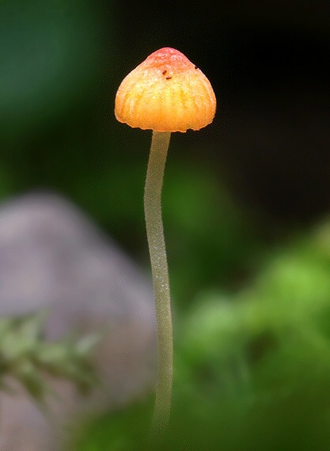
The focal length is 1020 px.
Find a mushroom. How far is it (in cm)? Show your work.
Pixel: (162, 114)
Edge pixels: (159, 430), (165, 47)
Size in the image = √((165 - 159)² + (430 - 47)²) = 383 px
True size ≈ 3.7 cm
Depth = focal length × true size / size in the image = 1020 × 3.7 / 383 = 9.9 cm
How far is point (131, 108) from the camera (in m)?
0.10
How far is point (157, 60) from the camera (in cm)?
10.1
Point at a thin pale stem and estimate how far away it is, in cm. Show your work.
Pixel: (161, 278)
Edge pixels: (153, 131), (161, 435)
Size in the image = √((161 - 153)² + (435 - 131)²) = 304 px
True size ≈ 3.1 cm
Depth = focal length × true size / size in the image = 1020 × 3.1 / 304 = 10.4 cm
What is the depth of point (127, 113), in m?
0.10
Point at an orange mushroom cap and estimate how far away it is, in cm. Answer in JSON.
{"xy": [165, 94], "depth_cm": 9.8}
